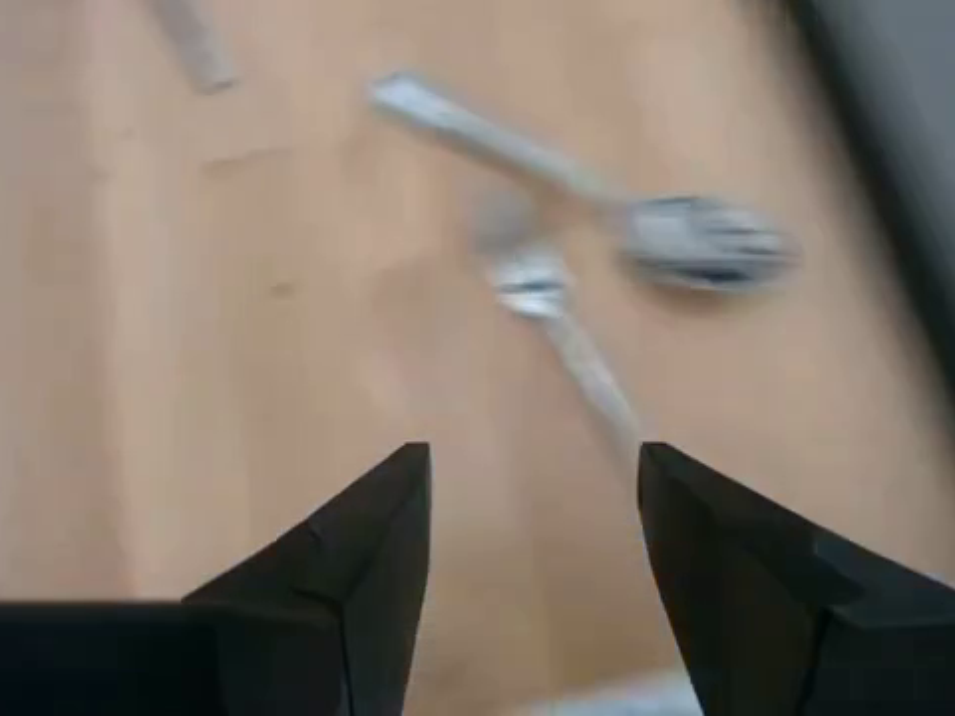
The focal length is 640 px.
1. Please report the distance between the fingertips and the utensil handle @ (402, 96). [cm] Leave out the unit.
22.3
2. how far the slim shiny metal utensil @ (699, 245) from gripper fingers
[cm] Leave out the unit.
16.4
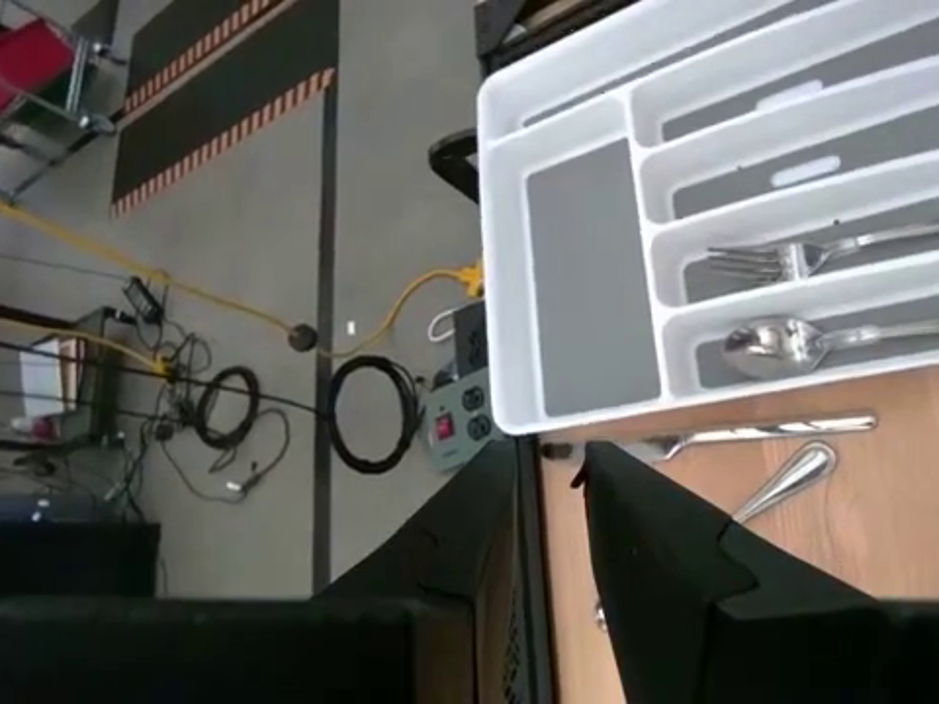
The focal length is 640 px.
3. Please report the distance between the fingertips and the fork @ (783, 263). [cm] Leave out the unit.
34.9
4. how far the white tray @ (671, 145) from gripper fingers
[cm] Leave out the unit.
37.5
